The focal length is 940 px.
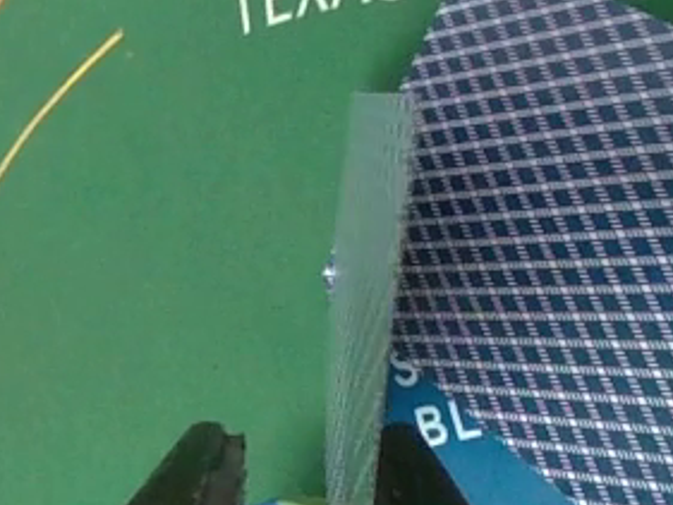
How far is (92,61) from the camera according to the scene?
0.687ft

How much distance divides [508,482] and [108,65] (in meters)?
0.125

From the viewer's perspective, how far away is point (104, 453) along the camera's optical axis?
0.701 ft

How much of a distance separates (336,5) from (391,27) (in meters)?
0.013

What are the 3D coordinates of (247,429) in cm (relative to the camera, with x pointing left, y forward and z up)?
(1.7, 18.1, -3.3)

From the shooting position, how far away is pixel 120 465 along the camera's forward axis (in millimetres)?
210

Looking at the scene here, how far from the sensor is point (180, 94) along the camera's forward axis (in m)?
0.189

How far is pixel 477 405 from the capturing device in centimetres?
14.1

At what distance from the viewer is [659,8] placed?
0.398ft

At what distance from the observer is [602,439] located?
5.06 inches

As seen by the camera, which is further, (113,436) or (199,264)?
(113,436)

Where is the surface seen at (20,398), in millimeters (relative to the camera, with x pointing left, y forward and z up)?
(79, 237, -36)

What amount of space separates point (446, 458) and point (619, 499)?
0.027 metres

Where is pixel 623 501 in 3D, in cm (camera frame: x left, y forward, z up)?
(-3.7, 12.7, -3.2)

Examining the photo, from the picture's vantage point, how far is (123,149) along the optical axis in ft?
0.667

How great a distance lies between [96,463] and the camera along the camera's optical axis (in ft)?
0.707

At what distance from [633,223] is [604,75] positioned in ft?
0.066

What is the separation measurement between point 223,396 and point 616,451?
82 millimetres
